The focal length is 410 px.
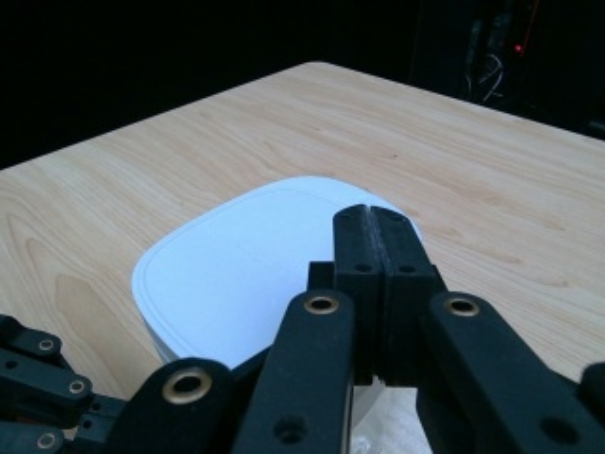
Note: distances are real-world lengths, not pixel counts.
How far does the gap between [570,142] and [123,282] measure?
0.444m

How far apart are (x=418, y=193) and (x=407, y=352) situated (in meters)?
0.294

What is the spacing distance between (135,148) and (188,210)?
140mm

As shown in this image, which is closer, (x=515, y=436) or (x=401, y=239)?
(x=515, y=436)

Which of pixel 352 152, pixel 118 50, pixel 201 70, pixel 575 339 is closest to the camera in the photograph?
pixel 575 339

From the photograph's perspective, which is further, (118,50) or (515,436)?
(118,50)

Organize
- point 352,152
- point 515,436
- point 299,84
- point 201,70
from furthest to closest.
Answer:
point 201,70 > point 299,84 > point 352,152 > point 515,436

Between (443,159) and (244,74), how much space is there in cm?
116.7

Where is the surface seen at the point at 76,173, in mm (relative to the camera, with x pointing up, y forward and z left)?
(52, 414, 218)

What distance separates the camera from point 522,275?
276mm

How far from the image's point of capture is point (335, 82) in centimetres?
57.1

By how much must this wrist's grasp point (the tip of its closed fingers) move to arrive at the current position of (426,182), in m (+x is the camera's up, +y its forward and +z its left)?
(0.047, 0.258, -0.096)

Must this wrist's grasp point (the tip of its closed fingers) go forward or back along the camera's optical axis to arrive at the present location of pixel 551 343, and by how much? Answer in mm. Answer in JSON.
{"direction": "forward", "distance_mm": 122}

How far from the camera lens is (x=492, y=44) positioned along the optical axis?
1657 millimetres

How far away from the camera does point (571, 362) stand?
222 mm

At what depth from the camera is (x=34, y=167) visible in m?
0.427

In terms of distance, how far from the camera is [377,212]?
11.9 centimetres

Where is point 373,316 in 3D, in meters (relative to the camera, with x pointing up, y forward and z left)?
(-0.018, 0.081, -0.014)

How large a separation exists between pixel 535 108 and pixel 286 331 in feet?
6.097

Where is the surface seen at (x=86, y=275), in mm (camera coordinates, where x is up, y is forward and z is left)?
(-34, 303, 153)

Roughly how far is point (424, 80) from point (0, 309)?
1.334m

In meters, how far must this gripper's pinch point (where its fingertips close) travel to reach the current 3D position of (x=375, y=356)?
0.035

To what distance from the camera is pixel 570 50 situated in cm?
137.3

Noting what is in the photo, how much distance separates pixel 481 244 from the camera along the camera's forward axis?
302 mm

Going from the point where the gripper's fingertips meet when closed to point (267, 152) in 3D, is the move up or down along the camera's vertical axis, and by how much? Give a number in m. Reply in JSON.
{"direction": "up", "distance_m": 0.083}

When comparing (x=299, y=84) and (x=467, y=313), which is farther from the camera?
(x=299, y=84)

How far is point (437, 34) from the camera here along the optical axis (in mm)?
1261
